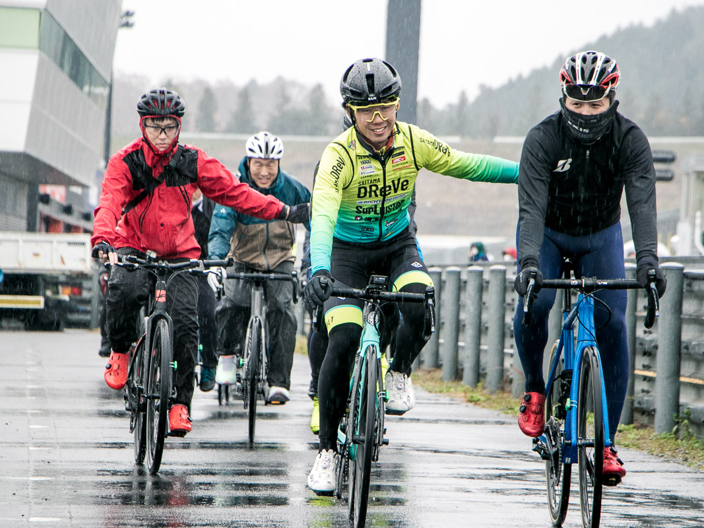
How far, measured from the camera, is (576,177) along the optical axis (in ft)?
37.3

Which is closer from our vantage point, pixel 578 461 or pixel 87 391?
pixel 578 461

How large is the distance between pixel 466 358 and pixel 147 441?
523 inches

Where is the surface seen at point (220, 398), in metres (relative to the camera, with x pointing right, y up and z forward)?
(-1.25, -1.29, 22.06)

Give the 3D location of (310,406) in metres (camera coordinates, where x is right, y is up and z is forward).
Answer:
(-0.41, -1.40, 22.75)

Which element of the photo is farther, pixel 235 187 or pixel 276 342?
pixel 276 342

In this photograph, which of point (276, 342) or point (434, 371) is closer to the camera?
point (276, 342)

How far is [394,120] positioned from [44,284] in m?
40.4

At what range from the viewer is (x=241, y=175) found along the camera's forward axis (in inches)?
754

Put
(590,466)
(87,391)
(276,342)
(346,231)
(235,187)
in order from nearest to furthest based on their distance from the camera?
(590,466) → (346,231) → (235,187) → (276,342) → (87,391)

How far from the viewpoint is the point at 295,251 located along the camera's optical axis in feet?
65.0

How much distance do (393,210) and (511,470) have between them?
3.22 metres

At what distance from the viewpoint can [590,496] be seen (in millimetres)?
10213

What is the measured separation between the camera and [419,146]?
12.1 metres

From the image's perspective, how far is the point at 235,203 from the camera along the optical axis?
47.9 ft

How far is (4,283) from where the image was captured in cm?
5114

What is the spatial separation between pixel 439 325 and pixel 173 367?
18017 mm

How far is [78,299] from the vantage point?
52770 mm

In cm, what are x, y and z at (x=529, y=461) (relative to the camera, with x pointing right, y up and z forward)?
(121, -134, 1574)

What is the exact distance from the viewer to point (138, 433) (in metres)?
14.2

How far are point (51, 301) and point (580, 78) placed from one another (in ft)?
137

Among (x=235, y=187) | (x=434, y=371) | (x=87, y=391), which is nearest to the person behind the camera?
(x=235, y=187)

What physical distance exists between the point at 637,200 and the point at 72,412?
9947mm
